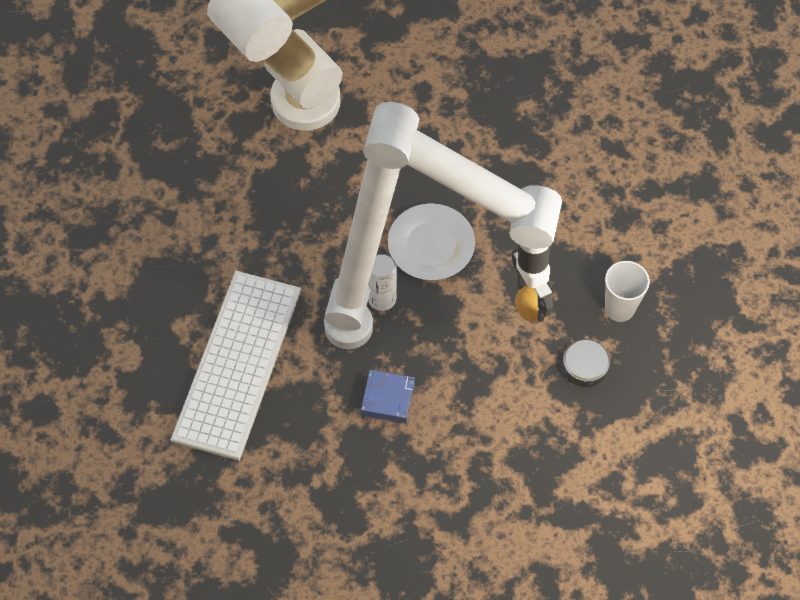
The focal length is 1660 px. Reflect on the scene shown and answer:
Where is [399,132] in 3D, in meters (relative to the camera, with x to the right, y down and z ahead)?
(-0.001, -0.245, 2.431)

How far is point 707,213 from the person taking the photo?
3.20m

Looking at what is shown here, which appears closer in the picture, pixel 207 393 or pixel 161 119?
pixel 207 393

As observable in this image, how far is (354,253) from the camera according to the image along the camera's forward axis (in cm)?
276.9

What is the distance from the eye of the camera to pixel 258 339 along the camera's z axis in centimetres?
305.8

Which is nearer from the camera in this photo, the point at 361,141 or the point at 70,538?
the point at 70,538

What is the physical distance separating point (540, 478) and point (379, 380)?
0.34m

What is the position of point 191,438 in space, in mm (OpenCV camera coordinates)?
(-373, 248, 2969)

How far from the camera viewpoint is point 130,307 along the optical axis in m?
3.11

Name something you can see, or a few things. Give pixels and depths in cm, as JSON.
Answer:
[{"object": "cup", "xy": [624, 289], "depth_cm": 309.8}, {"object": "keyboard", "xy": [236, 366], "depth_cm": 303.3}]

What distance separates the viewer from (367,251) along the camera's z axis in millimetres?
2752

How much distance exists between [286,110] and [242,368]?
55.4cm

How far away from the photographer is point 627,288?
3.09 m

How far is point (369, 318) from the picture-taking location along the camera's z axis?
3.06 m

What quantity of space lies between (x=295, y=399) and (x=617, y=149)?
0.82 m

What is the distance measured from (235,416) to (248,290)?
256 mm

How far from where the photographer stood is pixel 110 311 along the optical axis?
10.178ft
